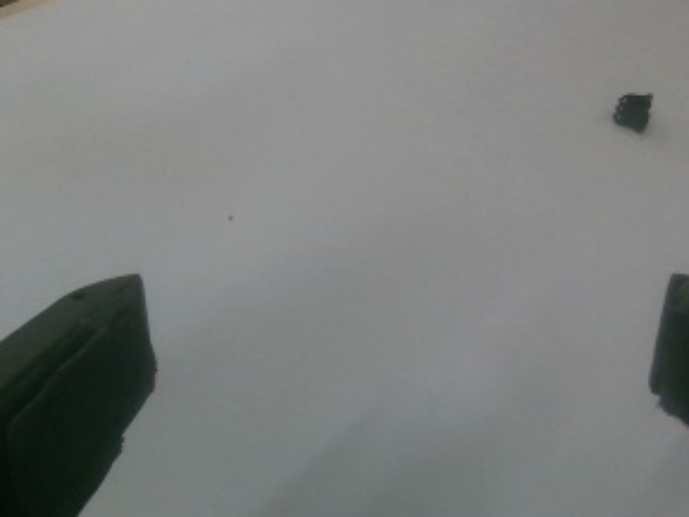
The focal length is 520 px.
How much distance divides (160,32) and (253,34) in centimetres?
6.4

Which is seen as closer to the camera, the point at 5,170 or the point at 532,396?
the point at 532,396

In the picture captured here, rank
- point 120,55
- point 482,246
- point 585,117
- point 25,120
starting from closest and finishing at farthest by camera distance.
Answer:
point 482,246 → point 585,117 → point 25,120 → point 120,55

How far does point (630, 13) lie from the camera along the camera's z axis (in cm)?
26.7

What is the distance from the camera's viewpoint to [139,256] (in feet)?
0.646

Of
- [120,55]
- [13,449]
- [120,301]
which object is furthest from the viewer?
[120,55]

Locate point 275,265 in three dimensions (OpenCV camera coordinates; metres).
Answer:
(-0.025, 0.003, 0.186)

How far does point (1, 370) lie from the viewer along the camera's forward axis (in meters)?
0.062

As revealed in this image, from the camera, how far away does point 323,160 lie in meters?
0.220

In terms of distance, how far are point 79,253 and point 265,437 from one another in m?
0.112

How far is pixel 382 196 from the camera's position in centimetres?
20.2

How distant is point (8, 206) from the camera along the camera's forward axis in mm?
227

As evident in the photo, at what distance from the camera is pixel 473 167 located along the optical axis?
0.206 meters

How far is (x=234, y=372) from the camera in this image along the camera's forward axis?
0.159 meters

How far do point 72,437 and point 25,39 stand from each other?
0.362m

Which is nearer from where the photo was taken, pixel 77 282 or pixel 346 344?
pixel 346 344

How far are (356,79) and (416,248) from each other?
0.115 metres

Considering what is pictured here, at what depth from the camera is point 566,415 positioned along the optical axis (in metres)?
0.138

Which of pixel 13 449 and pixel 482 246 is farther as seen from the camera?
pixel 482 246

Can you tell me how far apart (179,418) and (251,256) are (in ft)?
0.206

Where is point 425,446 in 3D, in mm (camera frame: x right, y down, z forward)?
(22, 50, 138)

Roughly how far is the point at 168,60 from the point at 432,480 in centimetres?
26.5

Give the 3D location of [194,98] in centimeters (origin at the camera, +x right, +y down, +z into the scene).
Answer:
(-7.7, -8.2, 26.5)
